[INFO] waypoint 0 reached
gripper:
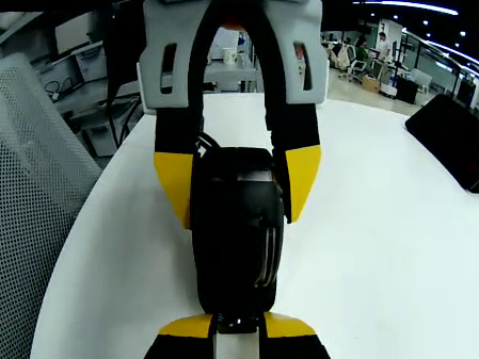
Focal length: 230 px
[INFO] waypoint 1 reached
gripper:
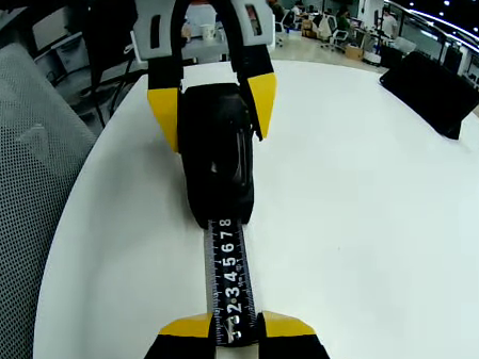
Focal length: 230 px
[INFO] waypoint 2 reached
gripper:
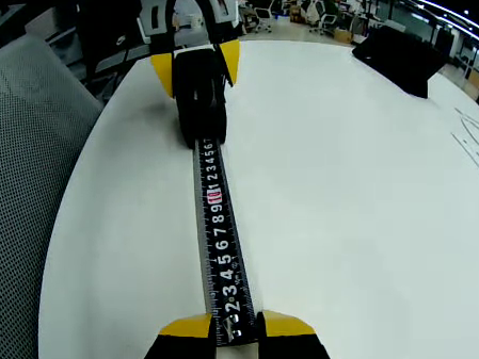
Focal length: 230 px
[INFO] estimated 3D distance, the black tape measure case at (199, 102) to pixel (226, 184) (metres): 0.075
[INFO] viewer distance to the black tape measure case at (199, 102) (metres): 0.185
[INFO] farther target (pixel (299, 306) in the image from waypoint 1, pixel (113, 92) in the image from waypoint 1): pixel (113, 92) in the image from waypoint 1
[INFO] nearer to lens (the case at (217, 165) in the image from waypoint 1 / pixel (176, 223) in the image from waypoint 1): case at (217, 165) in the image from waypoint 1
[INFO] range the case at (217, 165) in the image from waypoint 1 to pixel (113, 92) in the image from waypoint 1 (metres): 1.442
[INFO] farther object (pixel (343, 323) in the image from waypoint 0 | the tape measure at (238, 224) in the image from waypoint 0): pixel (343, 323) in the image from waypoint 0
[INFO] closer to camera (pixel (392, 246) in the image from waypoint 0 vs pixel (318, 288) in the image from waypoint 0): pixel (318, 288) in the image from waypoint 0
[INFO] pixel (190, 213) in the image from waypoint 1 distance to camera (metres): 0.171
